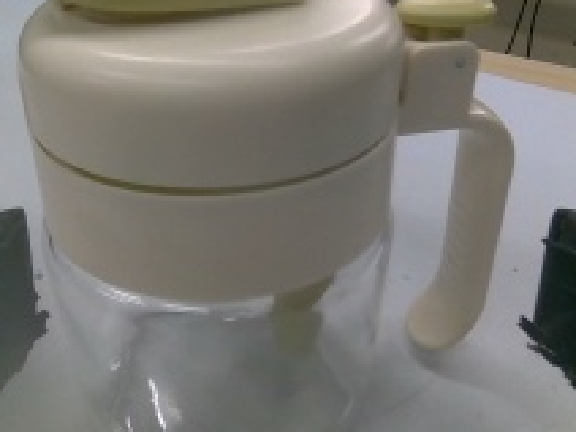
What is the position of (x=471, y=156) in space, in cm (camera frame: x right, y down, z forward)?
(4.5, -1.5, 15.2)

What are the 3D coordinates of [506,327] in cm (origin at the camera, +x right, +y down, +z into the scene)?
(7.6, 3.9, 21.7)

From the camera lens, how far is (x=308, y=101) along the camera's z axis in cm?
9.8

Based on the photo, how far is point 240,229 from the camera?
0.10 m

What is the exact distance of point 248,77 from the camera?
0.09m

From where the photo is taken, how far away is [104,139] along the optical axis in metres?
0.10

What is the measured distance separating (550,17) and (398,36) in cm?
143.4

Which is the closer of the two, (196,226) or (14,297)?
(14,297)

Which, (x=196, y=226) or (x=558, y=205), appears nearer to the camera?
(x=196, y=226)

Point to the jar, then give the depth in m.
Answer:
[221,210], 0.102 m

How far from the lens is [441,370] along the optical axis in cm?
19.9

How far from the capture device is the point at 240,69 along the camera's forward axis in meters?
0.09

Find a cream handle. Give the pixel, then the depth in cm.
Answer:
(465, 221), 16.4 cm

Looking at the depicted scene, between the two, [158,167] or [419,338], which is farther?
[419,338]

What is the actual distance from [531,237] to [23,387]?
20.8cm

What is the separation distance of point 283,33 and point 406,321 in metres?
0.12

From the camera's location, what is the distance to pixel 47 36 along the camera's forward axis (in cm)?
10.1

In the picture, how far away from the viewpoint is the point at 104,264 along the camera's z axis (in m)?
0.11
